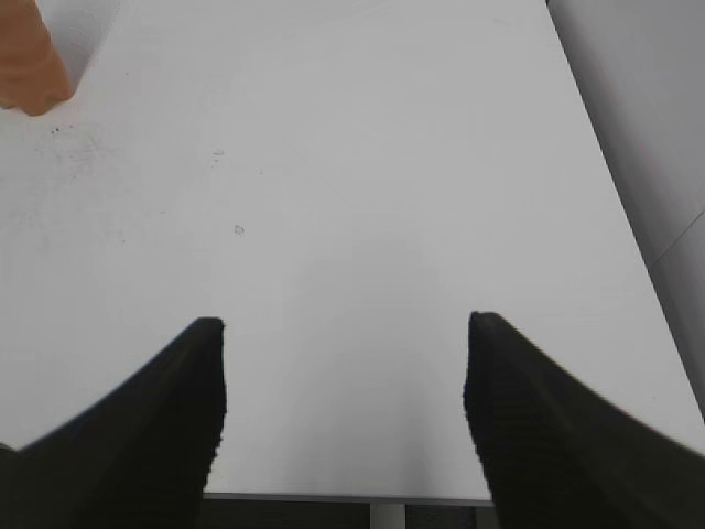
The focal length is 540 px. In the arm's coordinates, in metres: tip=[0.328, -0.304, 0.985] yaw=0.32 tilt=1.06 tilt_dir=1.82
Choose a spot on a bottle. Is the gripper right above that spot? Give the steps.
Bottle: pixel (35, 83)
Where the gripper would land: (298, 528)
Error right in the image ~ -0.227 m
Error up in the image ~ 0.326 m
Image right, in the arm's axes = (cos(yaw), sin(yaw)) = (cos(0.32), sin(0.32)) = (0.949, 0.315)
Image up, in the arm's axes = (-sin(yaw), cos(yaw)) = (-0.315, 0.949)
Move = error right * image right + error up * image up = -0.227 * (0.949, 0.315) + 0.326 * (-0.315, 0.949) = (-0.318, 0.238) m
Goal = tip + move = (0.328, -0.304) + (-0.318, 0.238) = (0.010, -0.066) m
Length of the move = sqrt((-0.318)**2 + 0.238**2) = 0.397 m
Lined up (within 0.02 m)? 0.397 >= 0.02, so no
